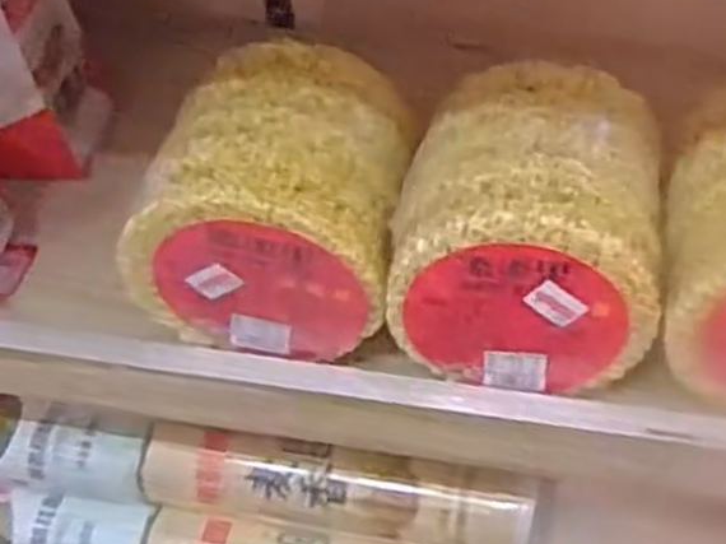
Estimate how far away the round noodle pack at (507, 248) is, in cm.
44.7
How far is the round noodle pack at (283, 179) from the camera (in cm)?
46.9
